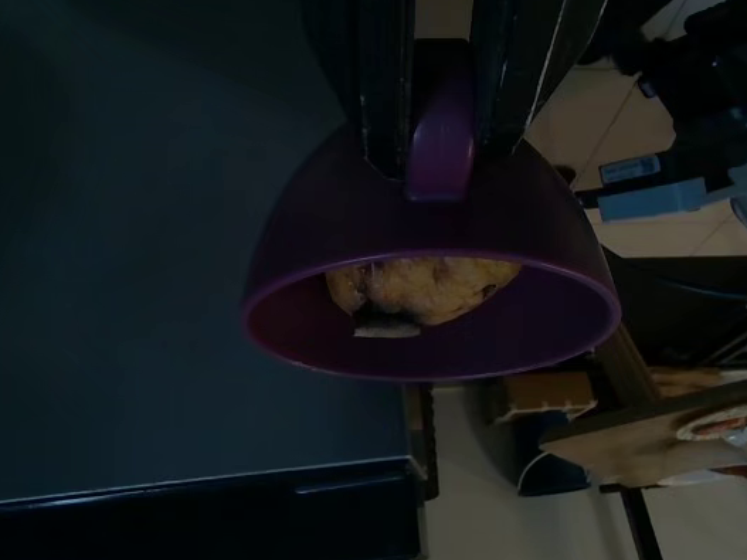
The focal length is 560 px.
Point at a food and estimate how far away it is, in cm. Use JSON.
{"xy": [393, 297], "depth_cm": 15.1}
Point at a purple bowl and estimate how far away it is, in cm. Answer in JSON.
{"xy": [340, 214], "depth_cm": 10.0}
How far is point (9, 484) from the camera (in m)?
0.31
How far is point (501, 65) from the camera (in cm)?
7.5
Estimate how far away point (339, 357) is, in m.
0.17
